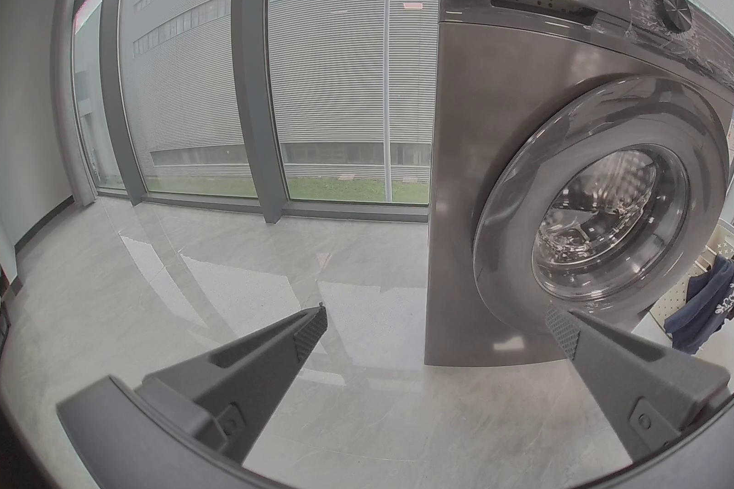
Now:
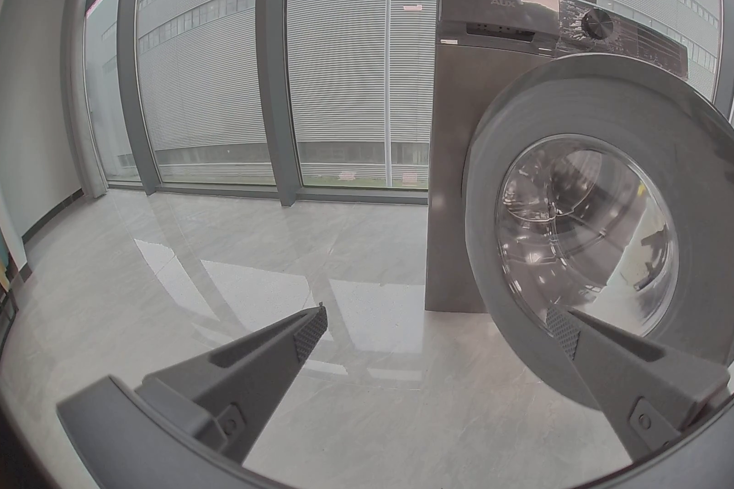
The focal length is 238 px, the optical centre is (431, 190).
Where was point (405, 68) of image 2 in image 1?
[406, 69]
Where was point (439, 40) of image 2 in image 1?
[443, 21]
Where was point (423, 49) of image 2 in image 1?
[424, 49]
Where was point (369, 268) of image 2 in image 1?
[360, 306]
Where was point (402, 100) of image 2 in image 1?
[402, 101]
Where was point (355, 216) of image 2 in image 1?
[346, 237]
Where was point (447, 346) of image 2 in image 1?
[451, 407]
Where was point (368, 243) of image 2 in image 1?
[359, 271]
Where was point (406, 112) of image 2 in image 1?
[406, 114]
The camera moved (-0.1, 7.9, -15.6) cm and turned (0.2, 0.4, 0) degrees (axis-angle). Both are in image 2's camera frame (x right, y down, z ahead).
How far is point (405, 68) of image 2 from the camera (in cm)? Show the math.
Match in image 1: (406, 69)
Lens distortion: too large to triangulate
Depth by eye: about 106.3 cm
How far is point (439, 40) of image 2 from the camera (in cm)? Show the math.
Match in image 1: (443, 21)
Lens distortion: too large to triangulate
Depth by eye: about 36.7 cm
